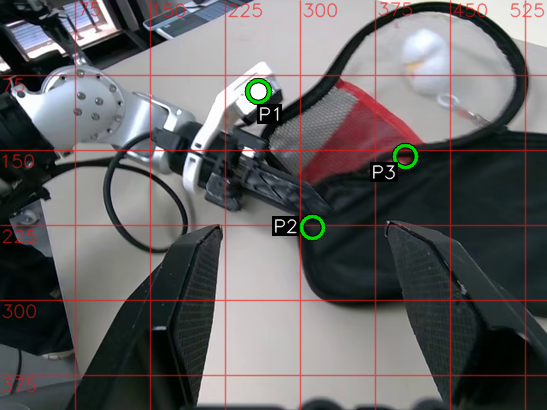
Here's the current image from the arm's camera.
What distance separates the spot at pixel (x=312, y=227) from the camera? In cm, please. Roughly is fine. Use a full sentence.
The spot at pixel (x=312, y=227) is at a depth of 29 cm.
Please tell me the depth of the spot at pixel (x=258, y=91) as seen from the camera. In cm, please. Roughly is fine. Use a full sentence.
From the lens, the spot at pixel (x=258, y=91) is about 27 cm away.
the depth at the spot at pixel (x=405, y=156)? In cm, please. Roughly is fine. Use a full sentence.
The spot at pixel (x=405, y=156) appears at a camera distance of 31 cm.
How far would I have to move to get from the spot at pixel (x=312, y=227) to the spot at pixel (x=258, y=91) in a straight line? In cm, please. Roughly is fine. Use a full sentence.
In the real scene, the spot at pixel (x=312, y=227) and the spot at pixel (x=258, y=91) are separated by 12 cm, point to point.
